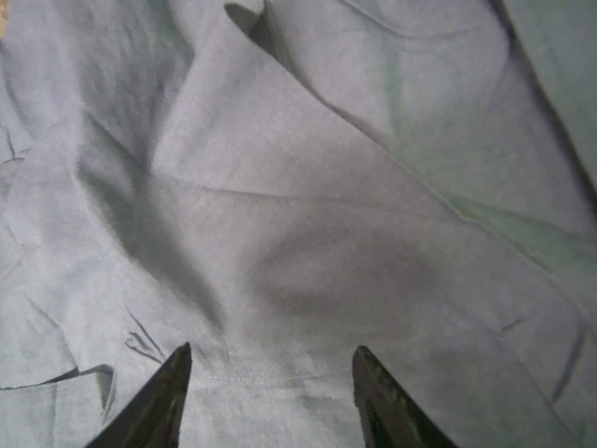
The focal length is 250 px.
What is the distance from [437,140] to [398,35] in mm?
47

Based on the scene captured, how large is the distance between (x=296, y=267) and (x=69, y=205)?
14.4 centimetres

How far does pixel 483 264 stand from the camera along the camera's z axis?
11.2cm

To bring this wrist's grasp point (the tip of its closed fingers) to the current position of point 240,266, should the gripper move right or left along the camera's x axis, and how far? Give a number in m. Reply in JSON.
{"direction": "left", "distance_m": 0.021}

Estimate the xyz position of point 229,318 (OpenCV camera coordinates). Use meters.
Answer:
(-0.039, 0.050, 0.139)

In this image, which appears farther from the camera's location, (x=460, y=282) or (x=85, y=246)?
(x=85, y=246)

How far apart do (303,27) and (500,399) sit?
17.5 centimetres

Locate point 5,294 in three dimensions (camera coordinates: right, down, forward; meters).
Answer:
(-0.220, 0.049, 0.166)

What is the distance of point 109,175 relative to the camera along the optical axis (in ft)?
0.378

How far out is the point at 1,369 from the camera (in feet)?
0.577

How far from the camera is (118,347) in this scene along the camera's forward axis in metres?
0.153

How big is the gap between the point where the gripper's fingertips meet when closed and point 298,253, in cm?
5.1

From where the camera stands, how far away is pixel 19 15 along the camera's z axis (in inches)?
7.25

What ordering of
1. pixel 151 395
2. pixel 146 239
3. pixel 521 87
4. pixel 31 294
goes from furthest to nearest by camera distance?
pixel 31 294, pixel 146 239, pixel 521 87, pixel 151 395

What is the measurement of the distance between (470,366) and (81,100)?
20.3 centimetres

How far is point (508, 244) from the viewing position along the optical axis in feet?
0.359

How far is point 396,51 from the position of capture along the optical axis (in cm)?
11.5

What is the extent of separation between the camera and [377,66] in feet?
0.384

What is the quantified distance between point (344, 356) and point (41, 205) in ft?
0.681

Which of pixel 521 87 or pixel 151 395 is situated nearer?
pixel 151 395

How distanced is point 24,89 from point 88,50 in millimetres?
150

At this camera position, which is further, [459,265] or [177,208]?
[177,208]

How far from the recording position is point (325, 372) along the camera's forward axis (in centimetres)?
12.9

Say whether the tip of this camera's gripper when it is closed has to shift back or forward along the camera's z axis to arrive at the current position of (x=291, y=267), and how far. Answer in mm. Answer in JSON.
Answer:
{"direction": "forward", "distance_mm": 36}

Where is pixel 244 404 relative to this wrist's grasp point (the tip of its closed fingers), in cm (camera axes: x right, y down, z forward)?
(-1.9, 4.5, 4.5)

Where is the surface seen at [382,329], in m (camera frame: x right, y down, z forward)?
(0.038, 0.046, 0.122)

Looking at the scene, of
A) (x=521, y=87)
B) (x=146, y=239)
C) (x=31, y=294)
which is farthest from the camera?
(x=31, y=294)
